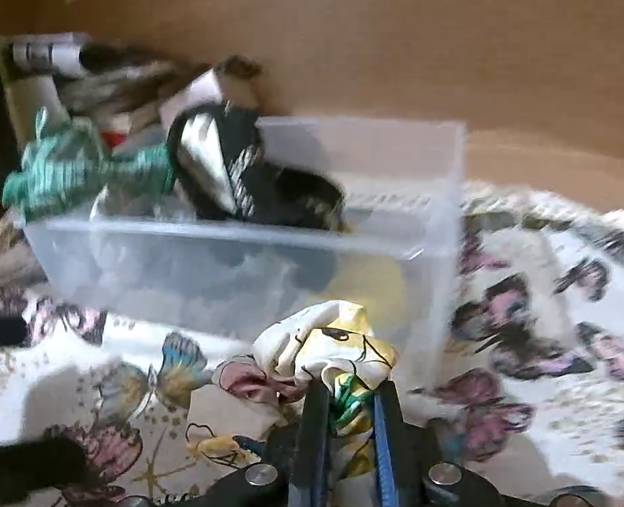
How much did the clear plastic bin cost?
Can't tell from a photo.
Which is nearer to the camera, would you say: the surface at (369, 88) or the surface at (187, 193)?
surface at (187, 193)
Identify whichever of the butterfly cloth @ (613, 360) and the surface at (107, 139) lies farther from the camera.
surface at (107, 139)
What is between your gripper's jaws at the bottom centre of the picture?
It is a crumpled piece of patterned fabric, mostly white and yellow.
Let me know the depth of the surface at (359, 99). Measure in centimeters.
38.6
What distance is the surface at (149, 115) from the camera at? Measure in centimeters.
37.3
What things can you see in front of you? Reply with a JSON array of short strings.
["clear plastic bin", "green gathered fabric item", "black fabric item with a pale patch", "crumpled white and yellow patterned fabric", "butterfly-print cloth", "black gripper jaws", "brown panel"]
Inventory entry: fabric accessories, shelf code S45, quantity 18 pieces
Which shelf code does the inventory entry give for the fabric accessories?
The shelf code given is S45.
